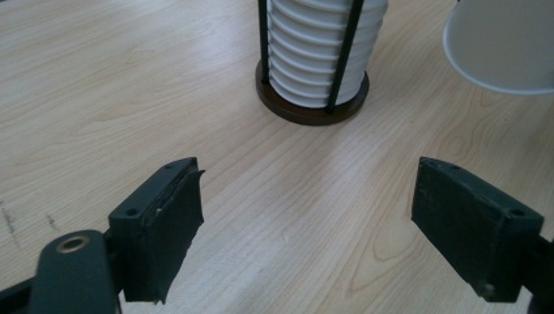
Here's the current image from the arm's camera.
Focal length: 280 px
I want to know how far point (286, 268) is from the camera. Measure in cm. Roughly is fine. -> Estimated at 18 cm.
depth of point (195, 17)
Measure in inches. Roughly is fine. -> 13 in or so.
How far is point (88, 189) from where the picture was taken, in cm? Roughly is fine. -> Point (88, 189) sits about 21 cm away.
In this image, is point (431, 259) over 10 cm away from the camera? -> yes
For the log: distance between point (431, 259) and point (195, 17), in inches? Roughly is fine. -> About 13 in, straight-line.
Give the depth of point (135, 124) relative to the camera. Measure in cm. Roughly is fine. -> It's 24 cm away.
